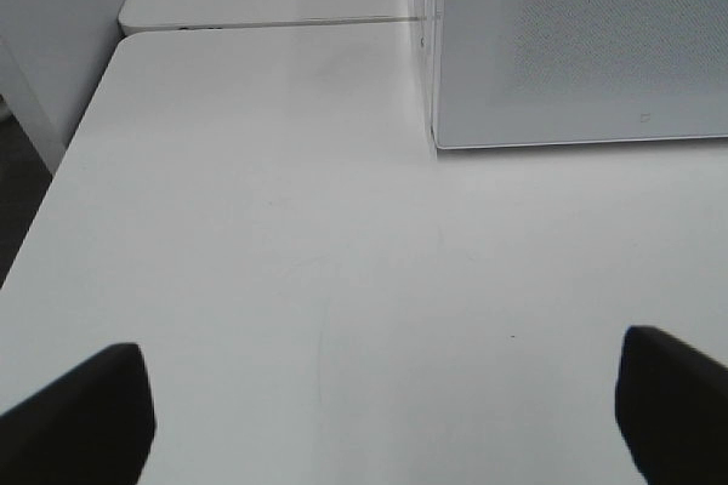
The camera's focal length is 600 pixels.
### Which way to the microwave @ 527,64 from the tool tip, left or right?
right

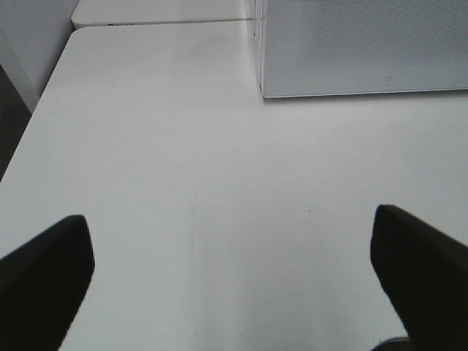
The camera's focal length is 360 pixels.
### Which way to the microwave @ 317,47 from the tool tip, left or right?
right

